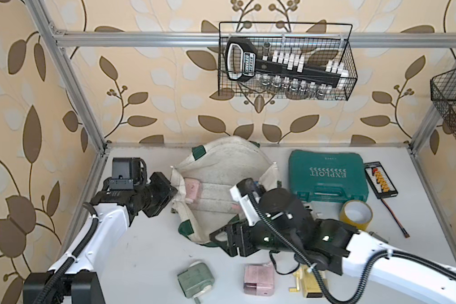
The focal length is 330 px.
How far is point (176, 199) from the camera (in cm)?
86.1
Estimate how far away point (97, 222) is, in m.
0.550
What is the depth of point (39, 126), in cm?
90.8
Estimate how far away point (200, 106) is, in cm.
112.3
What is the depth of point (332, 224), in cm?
56.2
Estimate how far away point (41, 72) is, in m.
0.908
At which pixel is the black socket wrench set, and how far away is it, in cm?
(271, 71), 86.7 cm
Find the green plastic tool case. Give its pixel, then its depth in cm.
(318, 176), 106.7 cm
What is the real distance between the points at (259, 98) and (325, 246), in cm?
67.9
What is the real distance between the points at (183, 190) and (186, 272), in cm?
21.6
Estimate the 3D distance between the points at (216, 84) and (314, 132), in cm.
49.6
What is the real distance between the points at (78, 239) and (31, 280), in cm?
9.6
